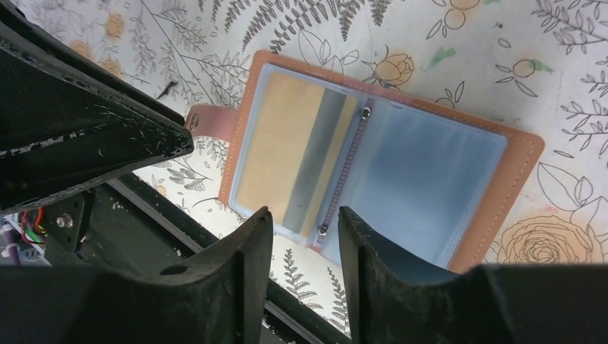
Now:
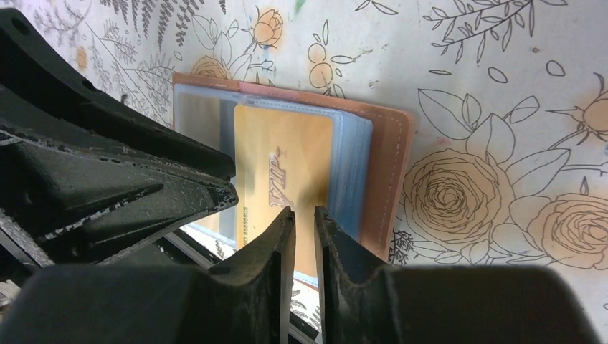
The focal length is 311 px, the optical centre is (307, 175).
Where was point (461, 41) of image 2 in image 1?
[590, 134]
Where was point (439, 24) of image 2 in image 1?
[573, 116]
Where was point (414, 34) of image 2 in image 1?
[547, 118]
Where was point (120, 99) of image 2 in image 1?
[164, 84]
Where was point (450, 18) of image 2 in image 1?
[585, 114]
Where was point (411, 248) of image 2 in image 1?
hidden
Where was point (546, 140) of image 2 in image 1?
out of view
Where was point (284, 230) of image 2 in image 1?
on the gripper
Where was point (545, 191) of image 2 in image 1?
out of view
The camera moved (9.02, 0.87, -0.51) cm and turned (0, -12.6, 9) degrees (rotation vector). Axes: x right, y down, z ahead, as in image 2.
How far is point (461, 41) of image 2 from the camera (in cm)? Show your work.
Same point in image 1: (590, 134)
Lens distortion: small
With the camera's turn undone = (590, 134) rotated by (0, 12.6, -9) degrees = (735, 60)
Parallax in x = 735 - 461 = 274 px
Pixels from centre = 735 - 307 = 428 px
Depth = (focal length * move right - pixels from centre * move ahead) / parallax = (311 * 9.02 - 428 * (-0.51)) / 274 = (2805.22 - (-218.28)) / 274 = 3023.5 / 274 = 11.0 cm
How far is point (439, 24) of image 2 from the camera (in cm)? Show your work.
Same point in image 1: (573, 116)
Lens distortion: small
With the camera's turn undone = (573, 116) rotated by (0, 12.6, -9) degrees = (704, 43)
Parallax in x = 704 - 439 = 265 px
Pixels from centre = 704 - 307 = 397 px
Depth = (focal length * move right - pixels from centre * move ahead) / parallax = (311 * 9.02 - 397 * (-0.51)) / 265 = (2805.22 - (-202.47)) / 265 = 3007.69 / 265 = 11.3 cm
